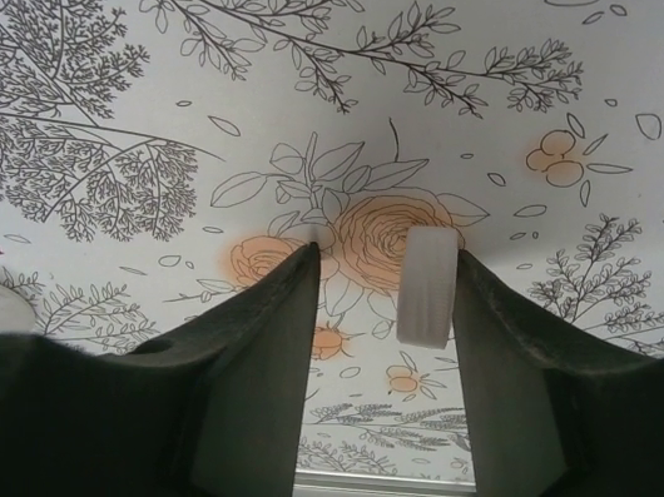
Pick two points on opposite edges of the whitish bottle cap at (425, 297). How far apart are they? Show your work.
Physical span ~ 3.3 cm
Opposite edges: (420, 345), (434, 227)
Span in pixels = sqrt((434 - 420)**2 + (345 - 227)**2) = 119 px
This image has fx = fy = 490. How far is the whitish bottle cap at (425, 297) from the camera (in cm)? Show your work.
Depth = focal length * physical span / span in pixels = 490 * 3.3 / 119 = 13.6 cm
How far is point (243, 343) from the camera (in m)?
0.077
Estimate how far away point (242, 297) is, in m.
0.102
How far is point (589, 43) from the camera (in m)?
0.109
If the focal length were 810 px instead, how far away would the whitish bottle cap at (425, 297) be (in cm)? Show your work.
Depth = focal length * physical span / span in pixels = 810 * 3.3 / 119 = 22.5 cm
